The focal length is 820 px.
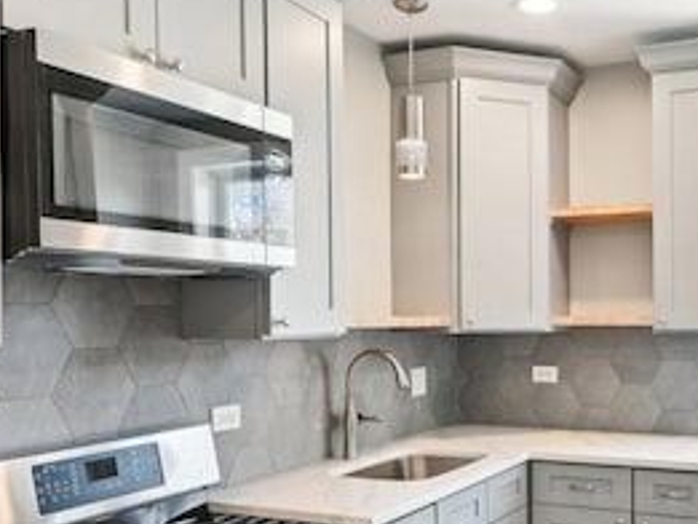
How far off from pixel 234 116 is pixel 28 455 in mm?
939

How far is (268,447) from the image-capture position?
2.85 m

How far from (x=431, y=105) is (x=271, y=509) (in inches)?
74.7

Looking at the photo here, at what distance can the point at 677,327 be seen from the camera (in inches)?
128

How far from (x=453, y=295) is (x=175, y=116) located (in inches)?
66.6

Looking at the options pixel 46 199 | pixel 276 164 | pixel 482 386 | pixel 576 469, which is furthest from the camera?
pixel 482 386

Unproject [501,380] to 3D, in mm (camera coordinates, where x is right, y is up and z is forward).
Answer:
(744, -577, 3903)

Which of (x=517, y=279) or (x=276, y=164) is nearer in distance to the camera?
(x=276, y=164)

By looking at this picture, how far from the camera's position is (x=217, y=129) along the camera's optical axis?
2.15 m

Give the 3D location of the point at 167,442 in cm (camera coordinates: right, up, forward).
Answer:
(-48, -51, 240)

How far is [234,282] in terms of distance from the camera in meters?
2.50

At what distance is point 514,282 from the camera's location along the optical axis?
3490mm

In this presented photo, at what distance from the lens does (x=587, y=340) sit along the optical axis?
3.69 meters

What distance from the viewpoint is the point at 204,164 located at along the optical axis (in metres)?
2.13

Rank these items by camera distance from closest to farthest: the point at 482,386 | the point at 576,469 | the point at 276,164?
the point at 276,164 → the point at 576,469 → the point at 482,386

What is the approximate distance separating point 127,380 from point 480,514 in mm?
1242

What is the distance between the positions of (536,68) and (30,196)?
2.34 metres

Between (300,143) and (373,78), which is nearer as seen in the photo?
(300,143)

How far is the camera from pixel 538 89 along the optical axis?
3.55 m

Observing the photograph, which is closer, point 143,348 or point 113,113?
point 113,113

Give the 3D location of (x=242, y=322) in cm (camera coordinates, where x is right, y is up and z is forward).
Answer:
(-29, -18, 248)

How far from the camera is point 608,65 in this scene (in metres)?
3.73

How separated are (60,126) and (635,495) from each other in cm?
229
